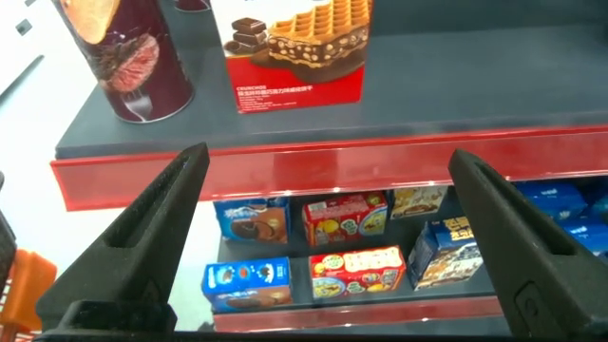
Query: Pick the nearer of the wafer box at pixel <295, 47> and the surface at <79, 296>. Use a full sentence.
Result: The wafer box at pixel <295, 47> and the surface at <79, 296> differ in depth, and the closer of them is the surface at <79, 296>.
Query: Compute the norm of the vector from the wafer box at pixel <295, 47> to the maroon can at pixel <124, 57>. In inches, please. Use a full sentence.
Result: The segment joining the wafer box at pixel <295, 47> and the maroon can at pixel <124, 57> has a length of 4.5 in.
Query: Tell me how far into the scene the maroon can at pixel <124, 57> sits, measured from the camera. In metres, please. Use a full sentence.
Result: Seen from the camera, the maroon can at pixel <124, 57> lies at a depth of 0.205 m.
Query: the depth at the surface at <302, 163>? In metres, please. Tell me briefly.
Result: The surface at <302, 163> sits 0.229 m from the camera.
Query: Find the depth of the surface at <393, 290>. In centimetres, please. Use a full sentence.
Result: From where the picture was taken, the surface at <393, 290> is about 53.8 cm away.
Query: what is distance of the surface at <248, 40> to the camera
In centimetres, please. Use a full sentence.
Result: The surface at <248, 40> appears at a camera distance of 19.9 cm.
